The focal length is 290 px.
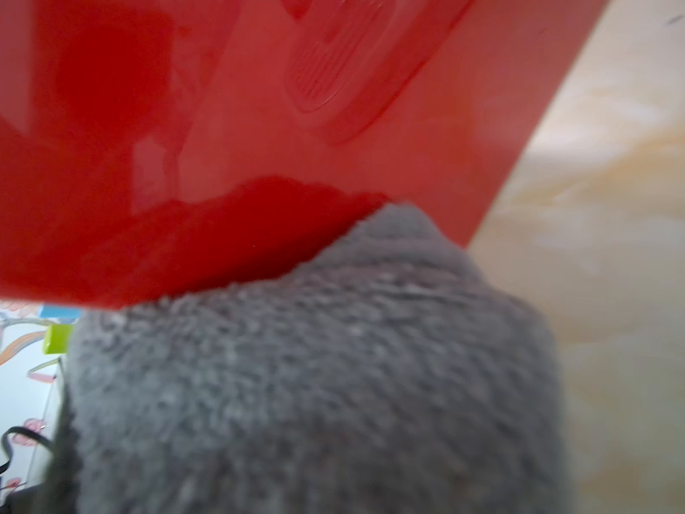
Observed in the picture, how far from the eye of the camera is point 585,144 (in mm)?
99

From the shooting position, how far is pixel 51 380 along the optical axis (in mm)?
459

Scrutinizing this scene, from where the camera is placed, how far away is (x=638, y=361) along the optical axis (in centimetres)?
8.7

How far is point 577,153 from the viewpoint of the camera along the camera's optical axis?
0.326ft

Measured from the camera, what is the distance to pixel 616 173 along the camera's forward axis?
0.094m

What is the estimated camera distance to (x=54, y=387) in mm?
455

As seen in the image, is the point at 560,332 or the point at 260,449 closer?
the point at 260,449

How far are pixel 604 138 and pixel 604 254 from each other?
0.109 ft

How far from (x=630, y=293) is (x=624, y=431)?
34mm

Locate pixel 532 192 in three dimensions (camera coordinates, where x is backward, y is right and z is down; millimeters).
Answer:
(-105, 63, -20)

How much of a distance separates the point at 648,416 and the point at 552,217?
0.053 metres

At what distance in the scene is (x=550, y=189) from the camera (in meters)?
0.102

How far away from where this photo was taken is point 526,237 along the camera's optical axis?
0.104 metres

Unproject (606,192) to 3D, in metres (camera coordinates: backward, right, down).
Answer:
(-0.095, 0.077, -0.018)

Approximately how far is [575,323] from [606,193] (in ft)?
0.121

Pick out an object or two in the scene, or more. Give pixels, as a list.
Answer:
- soft blue-grey microfibre cloth (308, 378)

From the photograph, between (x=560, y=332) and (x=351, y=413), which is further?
(x=560, y=332)

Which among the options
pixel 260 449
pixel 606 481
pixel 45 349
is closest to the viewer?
pixel 260 449
